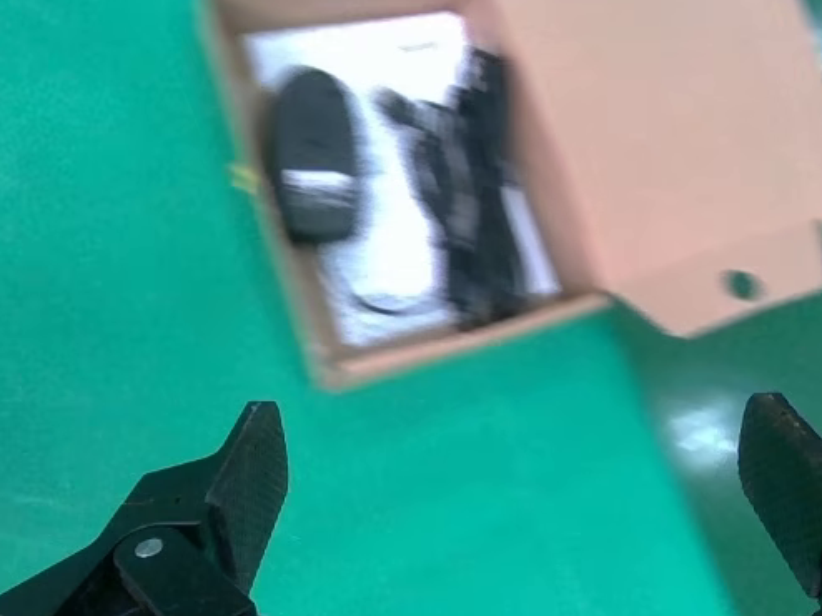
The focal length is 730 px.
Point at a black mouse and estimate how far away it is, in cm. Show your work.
Location: (311, 144)
Edges: (305, 68), (321, 244)
Size in pixels = √((321 − 305)² + (244 − 68)²) = 177 px
Actual size ≈ 11.1 cm
Depth = focal length × actual size / size in pixels = 730 × 11.1 / 177 = 45.8 cm
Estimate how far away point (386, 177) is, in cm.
46.9
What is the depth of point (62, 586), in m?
0.094
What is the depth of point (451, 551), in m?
0.438
